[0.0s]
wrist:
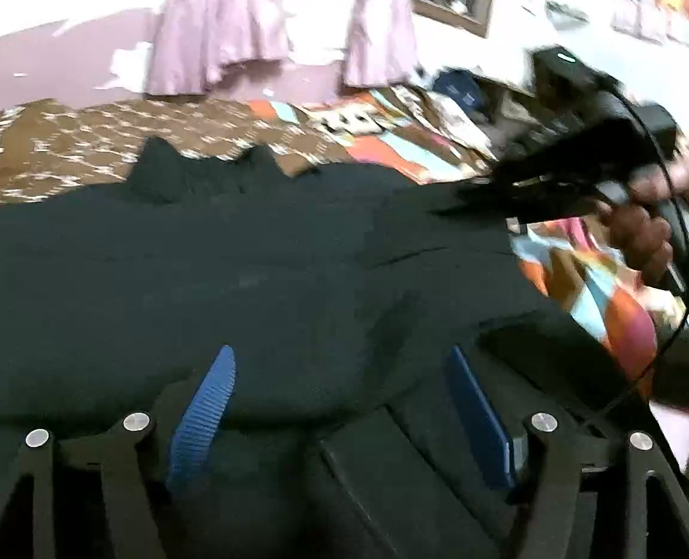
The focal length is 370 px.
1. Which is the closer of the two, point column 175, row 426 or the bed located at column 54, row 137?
point column 175, row 426
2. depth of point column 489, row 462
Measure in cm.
roughly 7.2 cm
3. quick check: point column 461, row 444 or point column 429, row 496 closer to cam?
point column 429, row 496
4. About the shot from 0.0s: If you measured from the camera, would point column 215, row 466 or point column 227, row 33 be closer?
point column 215, row 466
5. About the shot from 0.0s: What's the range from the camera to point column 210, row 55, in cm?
roughly 91.9 cm
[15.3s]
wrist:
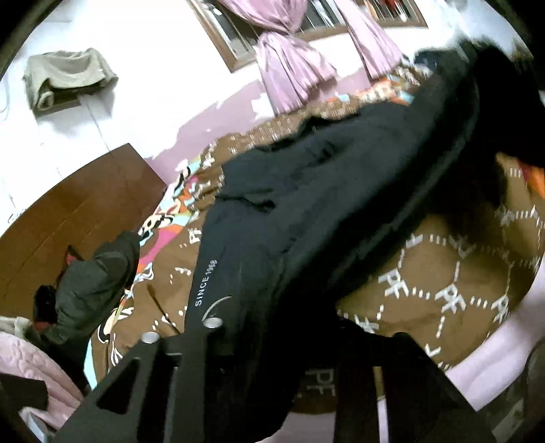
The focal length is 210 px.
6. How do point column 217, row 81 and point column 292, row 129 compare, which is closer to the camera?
point column 292, row 129
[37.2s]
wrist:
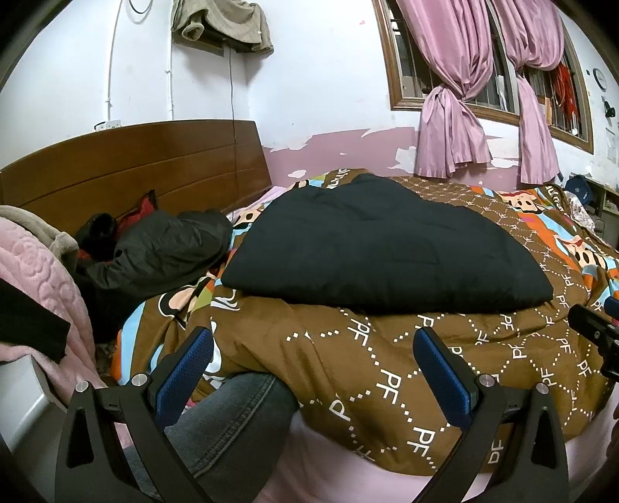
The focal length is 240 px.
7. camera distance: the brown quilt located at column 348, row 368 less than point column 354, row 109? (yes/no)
yes
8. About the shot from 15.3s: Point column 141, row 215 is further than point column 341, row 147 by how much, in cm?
roughly 75.0 cm
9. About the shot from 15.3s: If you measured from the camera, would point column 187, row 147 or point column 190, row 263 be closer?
point column 190, row 263
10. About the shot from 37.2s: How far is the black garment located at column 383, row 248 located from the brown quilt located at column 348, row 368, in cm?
roughly 14.8 cm
